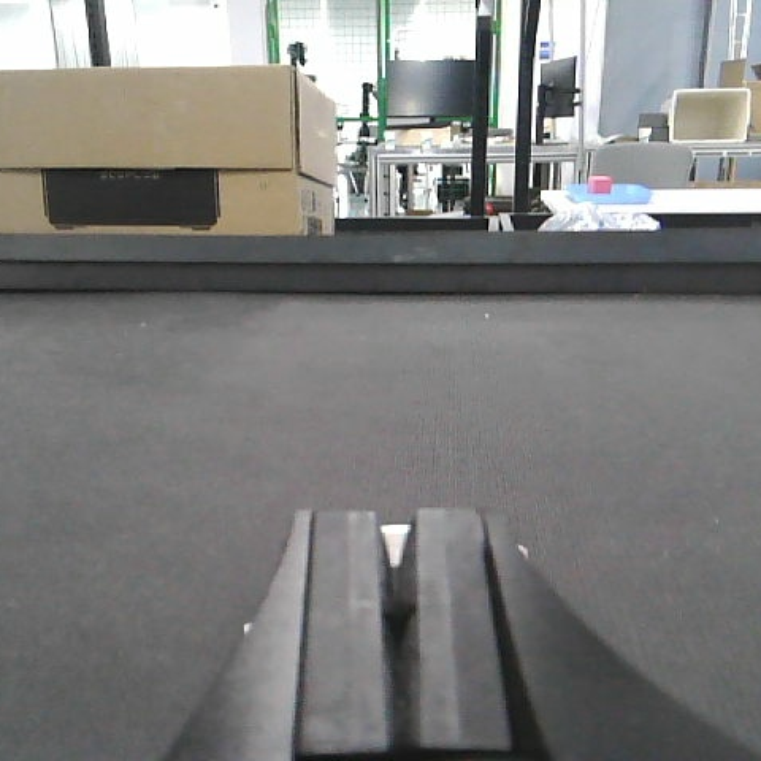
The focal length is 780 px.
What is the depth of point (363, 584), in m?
0.097
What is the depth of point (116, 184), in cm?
104.0
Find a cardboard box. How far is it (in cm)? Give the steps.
Position in the image: (202, 151)
Opposite edges: (145, 68), (145, 232)
Apparent size = 232 - 68 = 164 px
Actual size ≈ 20.6 cm
Distance = focal length · actual size / apparent size = 780 · 20.6 / 164 = 98.0 cm
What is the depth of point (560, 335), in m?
0.821
